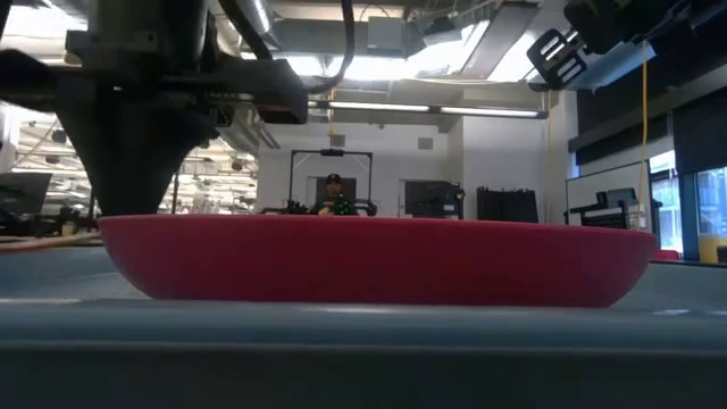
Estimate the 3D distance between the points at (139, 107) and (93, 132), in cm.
2.9
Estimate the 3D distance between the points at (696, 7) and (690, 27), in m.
0.028
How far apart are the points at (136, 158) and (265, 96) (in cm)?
7.5
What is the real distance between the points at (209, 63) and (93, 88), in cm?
6.6
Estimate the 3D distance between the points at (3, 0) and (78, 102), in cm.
30.7
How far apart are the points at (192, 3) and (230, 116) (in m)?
0.083
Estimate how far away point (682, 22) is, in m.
0.389
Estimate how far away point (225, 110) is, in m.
0.268
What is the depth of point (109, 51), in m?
0.188
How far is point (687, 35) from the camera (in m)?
0.388
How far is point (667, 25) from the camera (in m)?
0.373
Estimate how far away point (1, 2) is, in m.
0.356
